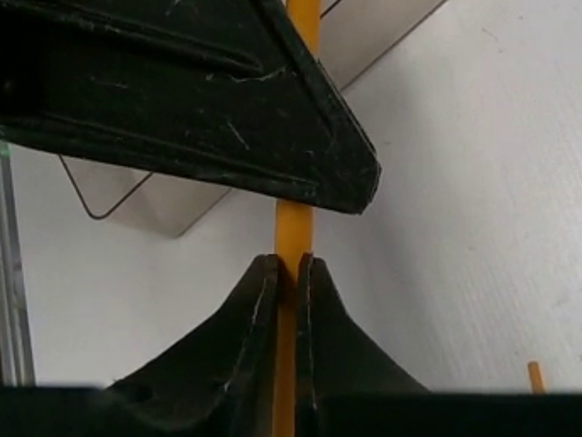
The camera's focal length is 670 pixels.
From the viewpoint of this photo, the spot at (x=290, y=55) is 131 mm away.
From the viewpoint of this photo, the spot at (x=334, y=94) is 134 mm away.
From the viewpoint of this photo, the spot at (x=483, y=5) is 318 mm away.
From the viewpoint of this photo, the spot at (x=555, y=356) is 273 mm away.
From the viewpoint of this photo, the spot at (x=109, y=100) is 131 mm away.
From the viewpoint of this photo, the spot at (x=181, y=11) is 128 mm away.
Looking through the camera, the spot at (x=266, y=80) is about 132 mm away.
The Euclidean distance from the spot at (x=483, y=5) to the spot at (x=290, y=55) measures 221 mm.
